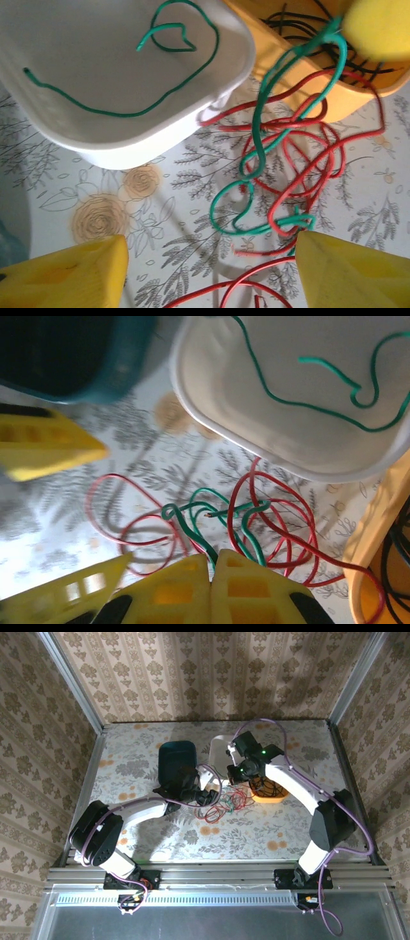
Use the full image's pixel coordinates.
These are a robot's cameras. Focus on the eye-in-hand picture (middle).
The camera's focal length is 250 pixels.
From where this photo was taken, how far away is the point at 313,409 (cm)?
About 21.2 cm.
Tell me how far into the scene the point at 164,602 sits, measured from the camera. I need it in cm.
About 7.1 cm.
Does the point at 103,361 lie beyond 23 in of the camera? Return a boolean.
False
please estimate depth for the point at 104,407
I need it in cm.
About 26.4 cm.
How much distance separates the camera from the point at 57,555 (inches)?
About 11.3 in.
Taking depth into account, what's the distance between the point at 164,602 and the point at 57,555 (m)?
About 0.277 m.
